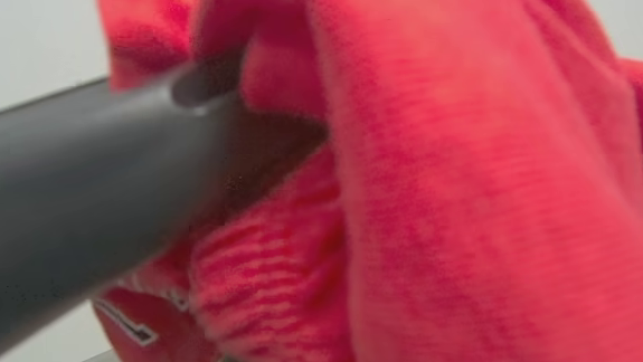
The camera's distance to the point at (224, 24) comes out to 6.9 cm.
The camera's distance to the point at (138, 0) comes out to 7.5 cm.
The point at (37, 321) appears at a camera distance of 6.7 cm.
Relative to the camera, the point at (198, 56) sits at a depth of 7.2 cm.
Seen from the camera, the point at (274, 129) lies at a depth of 7.5 cm.
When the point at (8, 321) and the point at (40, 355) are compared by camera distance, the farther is the point at (40, 355).
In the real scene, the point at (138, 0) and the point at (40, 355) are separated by 85.1 cm, point to point.
